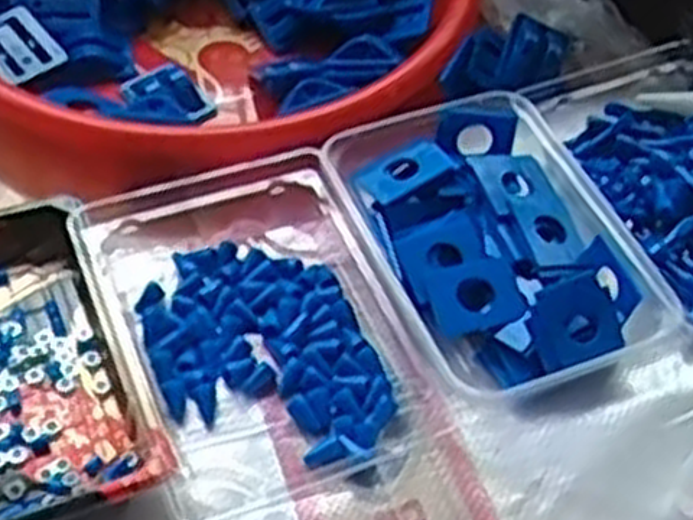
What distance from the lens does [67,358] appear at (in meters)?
0.512

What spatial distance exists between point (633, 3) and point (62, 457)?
1.265ft

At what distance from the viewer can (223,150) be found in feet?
1.875

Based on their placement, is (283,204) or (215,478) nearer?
(215,478)

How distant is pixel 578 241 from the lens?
53.3 cm

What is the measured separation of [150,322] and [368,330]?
9.7 centimetres

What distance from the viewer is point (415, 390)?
1.629ft

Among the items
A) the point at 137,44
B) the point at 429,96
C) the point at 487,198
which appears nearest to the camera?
the point at 487,198

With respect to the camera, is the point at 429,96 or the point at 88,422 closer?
the point at 88,422

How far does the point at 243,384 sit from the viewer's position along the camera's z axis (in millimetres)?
506

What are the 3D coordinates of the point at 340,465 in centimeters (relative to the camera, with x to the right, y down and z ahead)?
(-0.2, 8.4, 46.8)

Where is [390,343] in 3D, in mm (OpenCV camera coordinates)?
(20, 37, 507)

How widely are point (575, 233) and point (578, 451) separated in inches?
4.32

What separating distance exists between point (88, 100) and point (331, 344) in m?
0.204

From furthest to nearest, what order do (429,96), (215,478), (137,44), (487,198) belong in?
1. (137,44)
2. (429,96)
3. (487,198)
4. (215,478)

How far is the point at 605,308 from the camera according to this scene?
50.8cm

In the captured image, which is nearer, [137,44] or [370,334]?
[370,334]

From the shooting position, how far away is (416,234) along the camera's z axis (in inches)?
20.69

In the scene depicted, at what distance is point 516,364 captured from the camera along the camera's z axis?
0.496 meters

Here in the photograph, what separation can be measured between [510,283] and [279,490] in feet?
0.453

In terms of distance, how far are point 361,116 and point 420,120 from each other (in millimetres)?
30

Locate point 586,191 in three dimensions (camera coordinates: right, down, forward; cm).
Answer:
(11.8, -3.4, 54.7)

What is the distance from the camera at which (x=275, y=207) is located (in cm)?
56.1
